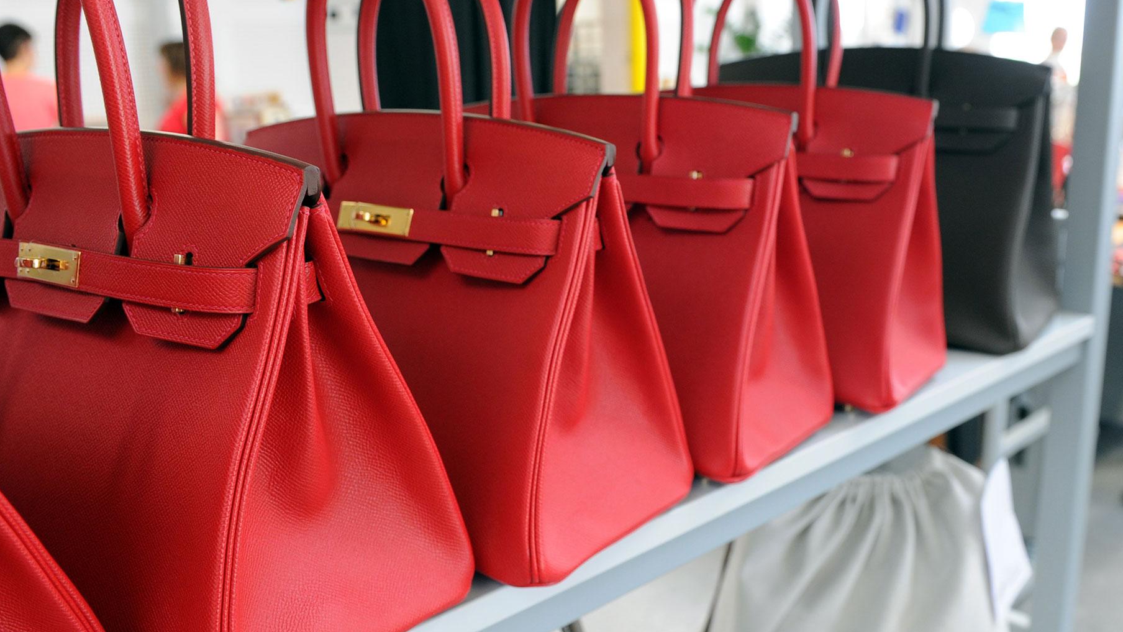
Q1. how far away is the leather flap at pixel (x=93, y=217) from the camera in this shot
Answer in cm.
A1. That's 64.1 centimetres.

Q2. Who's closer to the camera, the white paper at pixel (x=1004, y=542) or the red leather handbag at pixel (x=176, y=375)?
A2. Closer: the red leather handbag

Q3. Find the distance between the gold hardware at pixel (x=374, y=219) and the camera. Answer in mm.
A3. Close to 747 millimetres.

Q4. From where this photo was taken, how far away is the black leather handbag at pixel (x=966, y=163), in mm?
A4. Close to 1073 millimetres.

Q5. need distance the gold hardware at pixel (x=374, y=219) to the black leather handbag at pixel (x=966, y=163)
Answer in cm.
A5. The distance is about 55.0 centimetres.

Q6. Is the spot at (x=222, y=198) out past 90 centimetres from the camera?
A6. no

